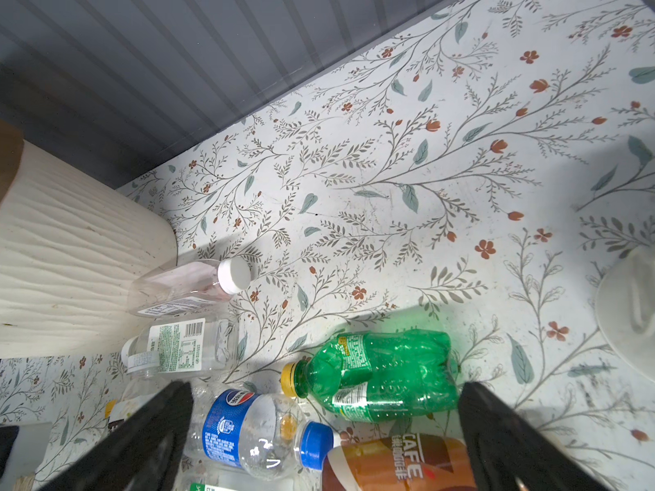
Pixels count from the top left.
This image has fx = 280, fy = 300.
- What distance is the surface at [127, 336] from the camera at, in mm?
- roughly 385 mm
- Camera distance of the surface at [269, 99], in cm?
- roughly 48.4 cm
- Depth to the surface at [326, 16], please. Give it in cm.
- roughly 39.1 cm
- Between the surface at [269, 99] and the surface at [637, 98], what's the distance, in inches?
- roughly 18.4 in
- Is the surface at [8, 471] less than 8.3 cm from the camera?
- no
